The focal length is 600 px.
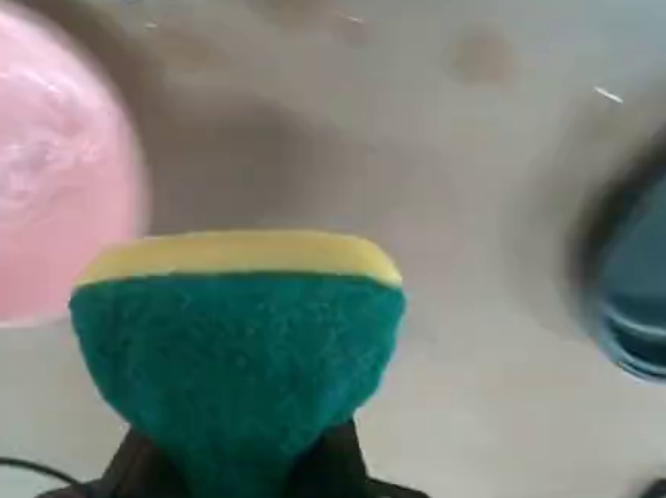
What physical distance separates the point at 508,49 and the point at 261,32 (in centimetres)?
9.8

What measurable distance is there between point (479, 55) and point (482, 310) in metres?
0.140

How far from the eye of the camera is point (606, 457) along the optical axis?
0.421 metres

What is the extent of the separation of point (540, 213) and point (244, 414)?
0.214m

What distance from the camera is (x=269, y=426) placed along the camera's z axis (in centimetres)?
11.9

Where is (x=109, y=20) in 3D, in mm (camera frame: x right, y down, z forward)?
(-84, -86, 215)

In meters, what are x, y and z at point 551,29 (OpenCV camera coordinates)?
(0.085, -0.086, 0.237)

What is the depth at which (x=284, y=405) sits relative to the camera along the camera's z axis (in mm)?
118

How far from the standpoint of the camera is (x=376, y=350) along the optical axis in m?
0.121

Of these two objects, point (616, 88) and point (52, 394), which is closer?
point (616, 88)

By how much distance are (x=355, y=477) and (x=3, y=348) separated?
0.270 metres

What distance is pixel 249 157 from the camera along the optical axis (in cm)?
25.5

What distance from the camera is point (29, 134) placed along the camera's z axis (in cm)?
22.2

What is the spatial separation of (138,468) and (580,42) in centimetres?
22.4

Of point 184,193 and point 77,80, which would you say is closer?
point 77,80

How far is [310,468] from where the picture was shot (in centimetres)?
11.7

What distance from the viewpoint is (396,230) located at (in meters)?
0.287

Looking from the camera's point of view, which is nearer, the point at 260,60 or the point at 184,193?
the point at 260,60

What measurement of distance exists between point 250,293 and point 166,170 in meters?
0.160

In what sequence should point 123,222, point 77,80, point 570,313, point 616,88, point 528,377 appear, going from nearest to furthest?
point 77,80 < point 123,222 < point 616,88 < point 570,313 < point 528,377

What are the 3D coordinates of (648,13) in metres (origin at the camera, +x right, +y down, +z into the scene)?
(0.121, -0.091, 0.237)

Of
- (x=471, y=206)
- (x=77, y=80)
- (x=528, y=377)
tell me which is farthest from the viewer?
(x=528, y=377)

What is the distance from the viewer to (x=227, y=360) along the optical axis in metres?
0.114
